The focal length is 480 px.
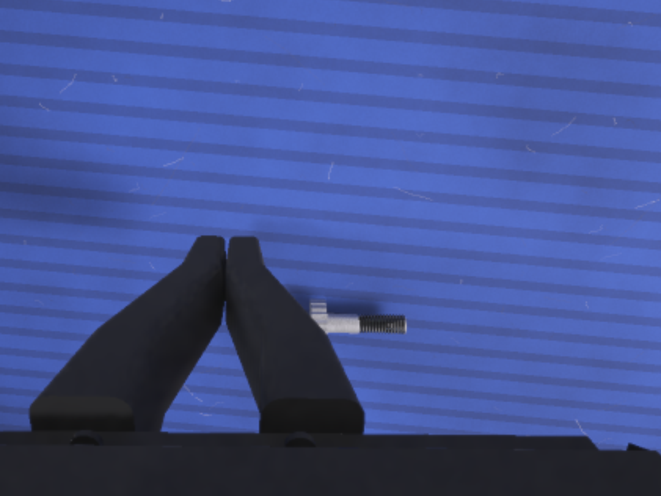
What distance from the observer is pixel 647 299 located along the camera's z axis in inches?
8.77

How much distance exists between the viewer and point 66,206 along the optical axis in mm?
180

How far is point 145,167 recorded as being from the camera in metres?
0.177

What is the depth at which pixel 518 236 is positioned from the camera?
0.672 ft

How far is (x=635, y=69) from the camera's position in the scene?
18.1 cm

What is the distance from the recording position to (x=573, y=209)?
0.662 ft

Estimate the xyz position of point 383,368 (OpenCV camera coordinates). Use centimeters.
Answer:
(2.2, 5.3, 22.7)

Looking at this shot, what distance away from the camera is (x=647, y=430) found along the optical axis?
254mm

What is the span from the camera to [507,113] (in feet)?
0.599

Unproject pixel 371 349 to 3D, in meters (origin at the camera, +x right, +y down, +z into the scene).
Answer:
(0.016, 0.044, 0.222)
